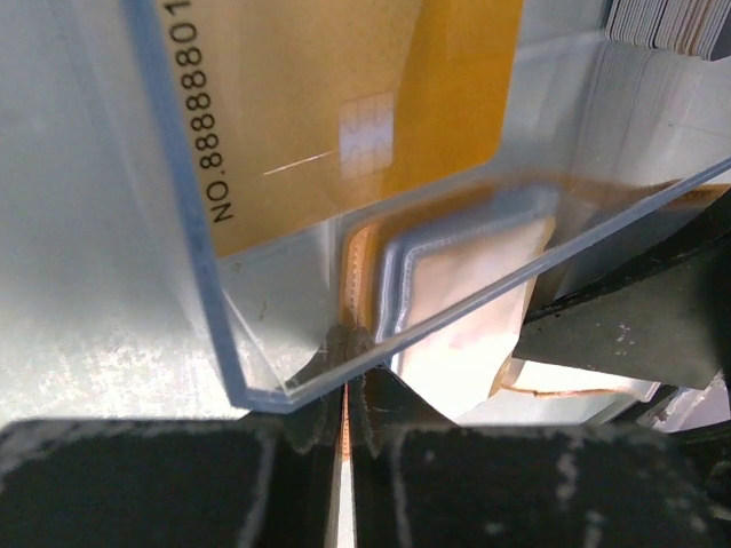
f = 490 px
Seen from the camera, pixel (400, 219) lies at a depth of 14.1 cm.
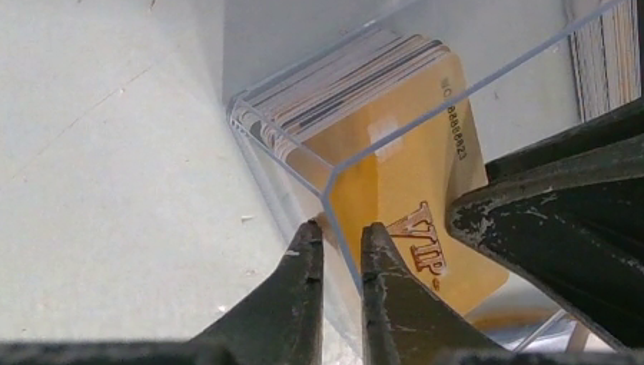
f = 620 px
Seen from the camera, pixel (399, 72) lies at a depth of 15.8 cm.
